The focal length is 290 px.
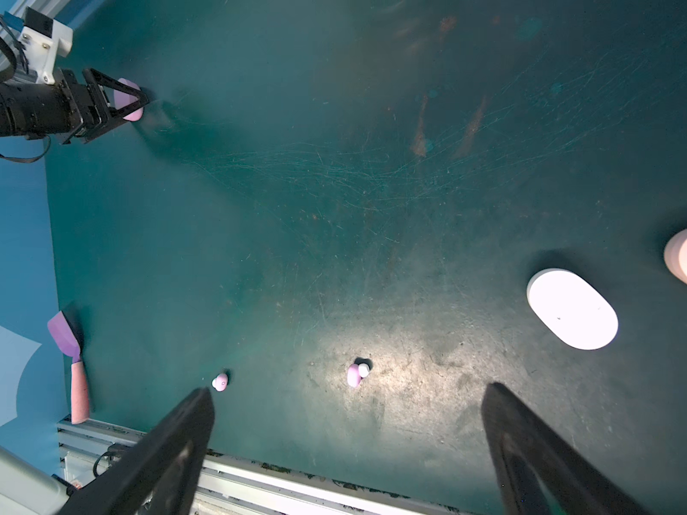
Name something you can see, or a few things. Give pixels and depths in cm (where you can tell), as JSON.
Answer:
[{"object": "white case", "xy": [573, 307], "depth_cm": 21.8}, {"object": "closed lilac charging case", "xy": [132, 114]}]

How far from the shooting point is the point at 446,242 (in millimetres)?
276

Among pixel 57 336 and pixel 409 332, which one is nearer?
pixel 409 332

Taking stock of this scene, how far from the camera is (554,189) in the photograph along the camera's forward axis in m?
0.24

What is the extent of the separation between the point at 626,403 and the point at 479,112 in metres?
0.25

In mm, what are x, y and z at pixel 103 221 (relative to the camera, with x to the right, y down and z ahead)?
(-446, -63, 526)

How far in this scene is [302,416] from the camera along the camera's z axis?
0.36 meters

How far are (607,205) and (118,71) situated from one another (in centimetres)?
70.7

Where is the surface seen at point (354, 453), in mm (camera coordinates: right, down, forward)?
(11, 203, 338)

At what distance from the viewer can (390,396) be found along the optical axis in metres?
0.31

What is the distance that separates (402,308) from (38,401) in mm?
809

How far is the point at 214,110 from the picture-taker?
388mm

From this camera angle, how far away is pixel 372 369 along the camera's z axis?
32.0 centimetres

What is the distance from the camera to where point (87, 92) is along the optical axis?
0.35 metres

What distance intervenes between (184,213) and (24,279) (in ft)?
1.51

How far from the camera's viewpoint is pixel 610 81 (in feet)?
0.70

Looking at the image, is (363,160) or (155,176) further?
(155,176)

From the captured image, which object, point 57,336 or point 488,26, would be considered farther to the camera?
point 57,336
